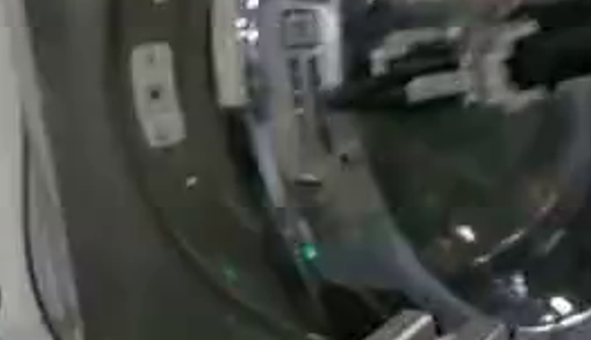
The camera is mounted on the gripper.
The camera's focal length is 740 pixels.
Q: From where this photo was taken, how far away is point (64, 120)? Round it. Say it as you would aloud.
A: Fifty-nine centimetres
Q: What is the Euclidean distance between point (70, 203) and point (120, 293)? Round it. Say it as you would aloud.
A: Eight centimetres
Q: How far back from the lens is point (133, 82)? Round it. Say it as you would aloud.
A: Sixty centimetres
